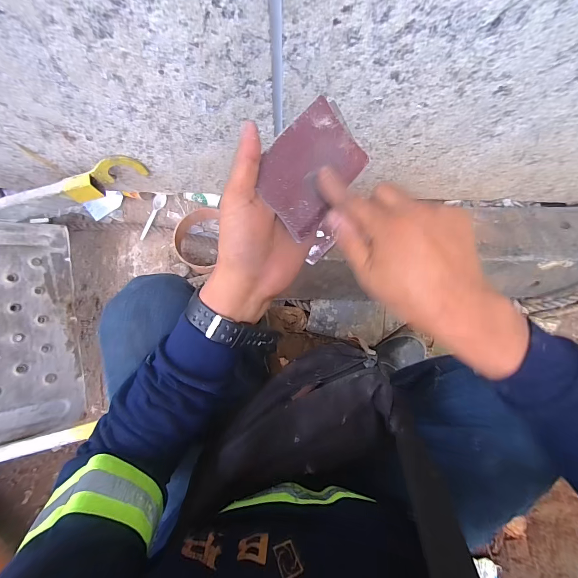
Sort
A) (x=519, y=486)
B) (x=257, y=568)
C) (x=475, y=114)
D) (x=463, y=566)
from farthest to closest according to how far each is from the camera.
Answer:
(x=475, y=114), (x=519, y=486), (x=257, y=568), (x=463, y=566)

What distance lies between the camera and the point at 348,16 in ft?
0.972

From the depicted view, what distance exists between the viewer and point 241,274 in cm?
24.5

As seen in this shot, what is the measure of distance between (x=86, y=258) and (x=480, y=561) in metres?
1.202

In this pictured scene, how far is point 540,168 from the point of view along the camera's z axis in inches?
23.09

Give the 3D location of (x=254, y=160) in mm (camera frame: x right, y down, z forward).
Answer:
(-27, -99, 234)

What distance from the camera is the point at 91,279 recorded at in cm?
81.1

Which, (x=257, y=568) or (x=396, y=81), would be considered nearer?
(x=257, y=568)

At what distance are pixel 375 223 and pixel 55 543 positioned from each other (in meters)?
0.316

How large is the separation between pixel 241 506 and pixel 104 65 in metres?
0.513

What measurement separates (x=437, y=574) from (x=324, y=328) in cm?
54.1

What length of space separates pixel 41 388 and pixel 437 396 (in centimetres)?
67.8

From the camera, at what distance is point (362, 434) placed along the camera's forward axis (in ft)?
1.084

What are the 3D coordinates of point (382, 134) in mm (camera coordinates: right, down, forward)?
(148, -248, 485)

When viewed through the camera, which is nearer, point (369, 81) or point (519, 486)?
point (519, 486)

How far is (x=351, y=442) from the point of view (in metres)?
0.328

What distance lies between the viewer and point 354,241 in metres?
0.247

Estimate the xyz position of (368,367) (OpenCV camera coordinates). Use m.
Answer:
(0.088, 0.086, 0.344)

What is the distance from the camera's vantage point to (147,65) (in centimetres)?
35.7

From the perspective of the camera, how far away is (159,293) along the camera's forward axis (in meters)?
0.334

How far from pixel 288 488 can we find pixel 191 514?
10.0 centimetres

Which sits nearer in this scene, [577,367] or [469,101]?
[577,367]

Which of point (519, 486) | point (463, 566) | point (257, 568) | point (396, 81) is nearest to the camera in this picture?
point (463, 566)
